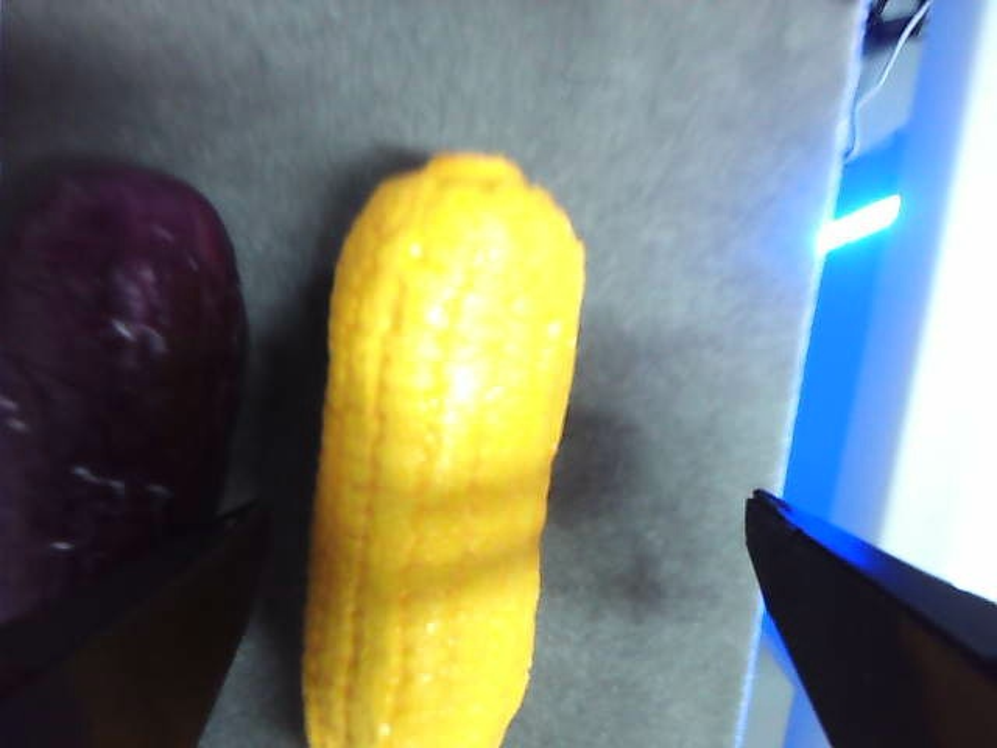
If the eggplant is towed to the right on screen, is it being pulled toward the corn?
(A) yes (B) no
(A)
After spinning the image a full circle, would the eggplant lie left or right of centre?
(A) left (B) right
(A)
